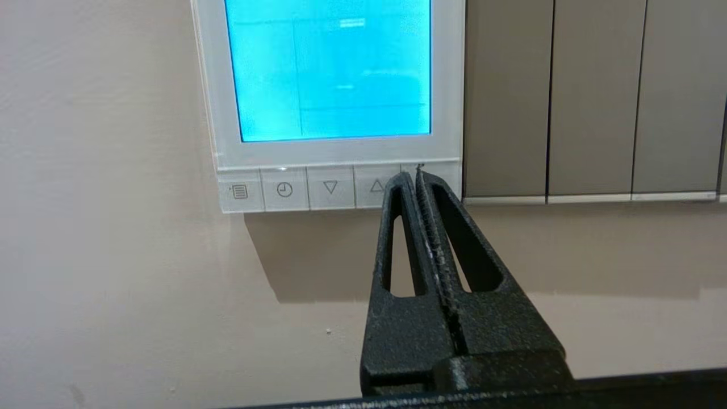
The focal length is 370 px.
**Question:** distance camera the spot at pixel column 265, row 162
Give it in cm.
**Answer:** 12.6 cm from the camera.

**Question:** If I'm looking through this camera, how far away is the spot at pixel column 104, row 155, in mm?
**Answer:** Looks like 141 mm.

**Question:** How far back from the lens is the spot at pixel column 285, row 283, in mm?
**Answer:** Roughly 155 mm from the viewpoint.

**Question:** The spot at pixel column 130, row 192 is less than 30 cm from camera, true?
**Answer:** Yes

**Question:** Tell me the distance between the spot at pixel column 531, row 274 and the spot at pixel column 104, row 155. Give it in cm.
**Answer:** Just about 18.1 cm.

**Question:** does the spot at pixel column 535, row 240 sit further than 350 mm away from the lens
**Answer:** No

